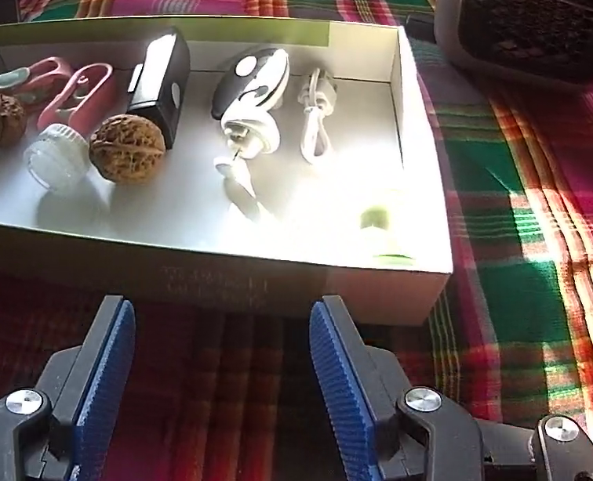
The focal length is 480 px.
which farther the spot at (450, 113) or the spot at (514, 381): the spot at (450, 113)
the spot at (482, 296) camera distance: 7 in
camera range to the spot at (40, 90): 9 in
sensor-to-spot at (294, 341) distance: 6 in
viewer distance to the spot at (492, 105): 10 in
